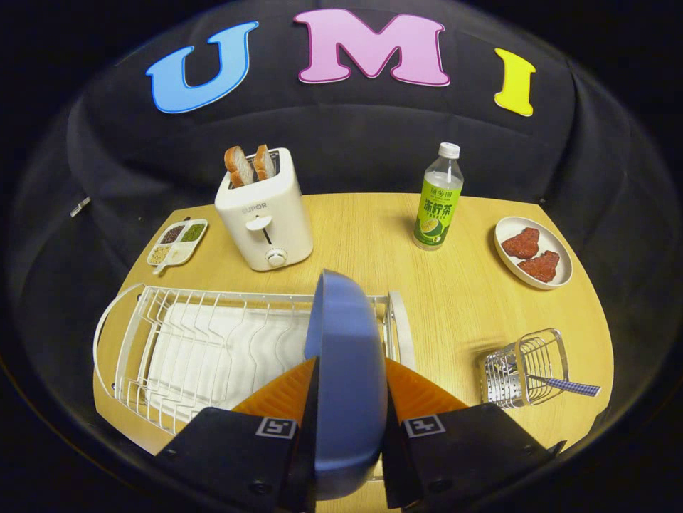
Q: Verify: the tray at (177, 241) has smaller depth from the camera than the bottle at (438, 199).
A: No.
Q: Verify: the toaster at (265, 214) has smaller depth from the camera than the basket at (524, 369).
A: No.
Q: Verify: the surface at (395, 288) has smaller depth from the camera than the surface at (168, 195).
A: Yes.
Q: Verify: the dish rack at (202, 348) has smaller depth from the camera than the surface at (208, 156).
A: Yes.
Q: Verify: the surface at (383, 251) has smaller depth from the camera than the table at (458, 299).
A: No.
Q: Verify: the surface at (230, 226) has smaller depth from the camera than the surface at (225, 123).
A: Yes.
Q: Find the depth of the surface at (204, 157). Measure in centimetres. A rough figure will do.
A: 48cm.
